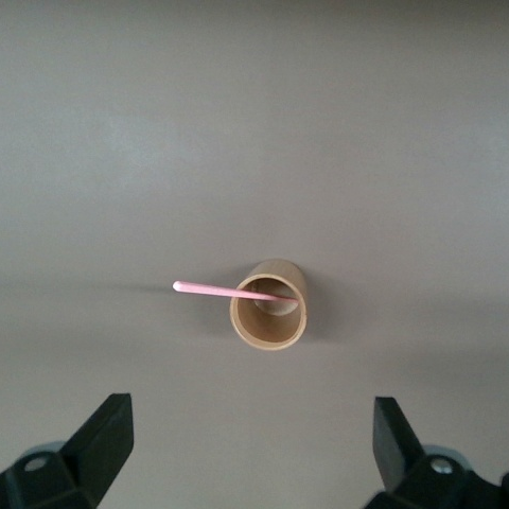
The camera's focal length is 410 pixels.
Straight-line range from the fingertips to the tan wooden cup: 34.5 centimeters.
